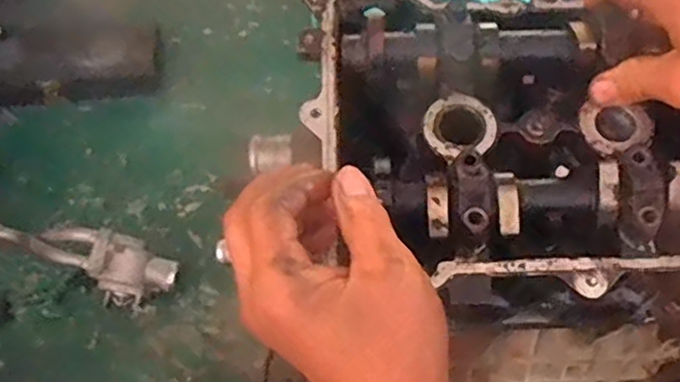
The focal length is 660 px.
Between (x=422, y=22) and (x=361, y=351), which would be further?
(x=422, y=22)

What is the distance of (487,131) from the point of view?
14.57 inches

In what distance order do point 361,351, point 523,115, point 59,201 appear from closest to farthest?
point 361,351, point 523,115, point 59,201

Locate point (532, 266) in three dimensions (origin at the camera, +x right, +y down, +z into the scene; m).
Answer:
(0.100, 0.039, 0.331)

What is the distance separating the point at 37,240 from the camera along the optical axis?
2.898 feet

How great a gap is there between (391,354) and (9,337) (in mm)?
758

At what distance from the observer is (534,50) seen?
0.378 m

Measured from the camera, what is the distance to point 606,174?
0.328m

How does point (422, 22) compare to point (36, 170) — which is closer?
point (422, 22)

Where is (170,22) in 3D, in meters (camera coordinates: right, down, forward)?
(-0.287, -0.285, 1.196)

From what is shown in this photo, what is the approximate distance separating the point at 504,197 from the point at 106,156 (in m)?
0.849

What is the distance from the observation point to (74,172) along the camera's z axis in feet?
3.379

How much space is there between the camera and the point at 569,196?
362 millimetres

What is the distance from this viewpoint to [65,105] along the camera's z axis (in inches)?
43.16

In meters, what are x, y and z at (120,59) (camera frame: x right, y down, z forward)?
(-0.358, -0.213, 1.152)

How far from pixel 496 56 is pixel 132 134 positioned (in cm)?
81.6

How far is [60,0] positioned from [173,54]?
8.02 inches

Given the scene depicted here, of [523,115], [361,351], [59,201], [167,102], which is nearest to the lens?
[361,351]

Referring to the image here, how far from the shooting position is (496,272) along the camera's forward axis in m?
0.330

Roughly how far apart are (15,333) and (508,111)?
0.744 metres

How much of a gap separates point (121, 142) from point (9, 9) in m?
0.296

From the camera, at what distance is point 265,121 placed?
109.0 cm

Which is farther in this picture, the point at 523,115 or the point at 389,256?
the point at 523,115
